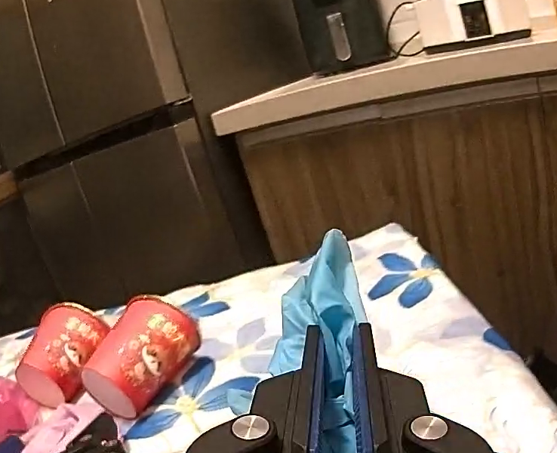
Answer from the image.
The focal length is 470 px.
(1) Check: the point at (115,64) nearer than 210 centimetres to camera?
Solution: yes
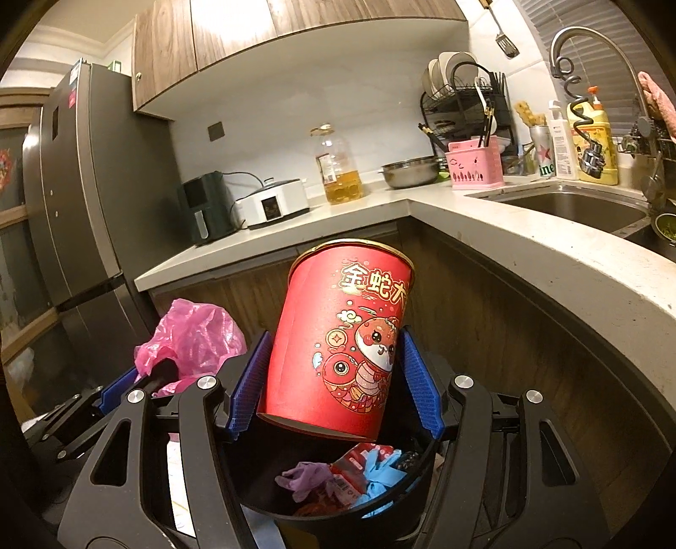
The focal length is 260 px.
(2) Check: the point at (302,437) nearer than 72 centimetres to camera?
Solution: yes
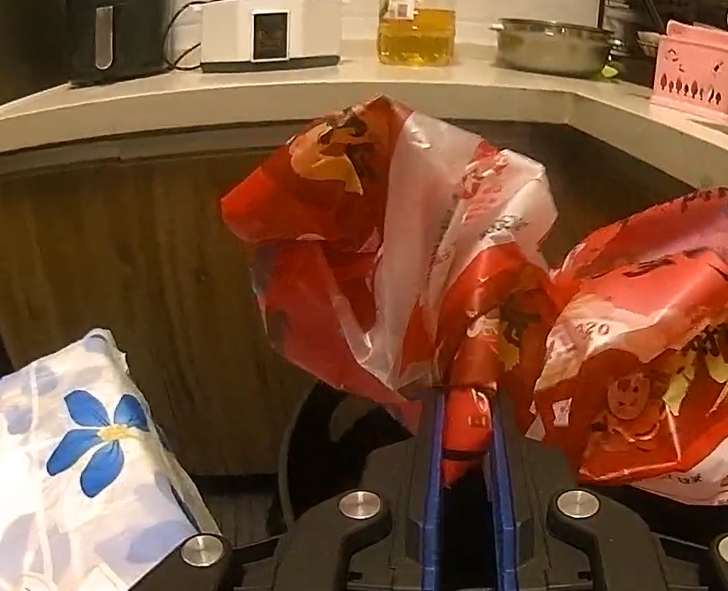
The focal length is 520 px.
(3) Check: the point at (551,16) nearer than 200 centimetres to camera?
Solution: yes
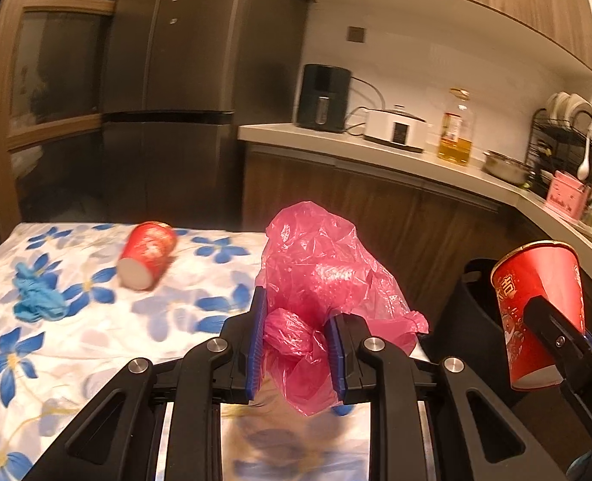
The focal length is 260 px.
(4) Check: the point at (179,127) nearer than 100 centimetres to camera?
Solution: yes
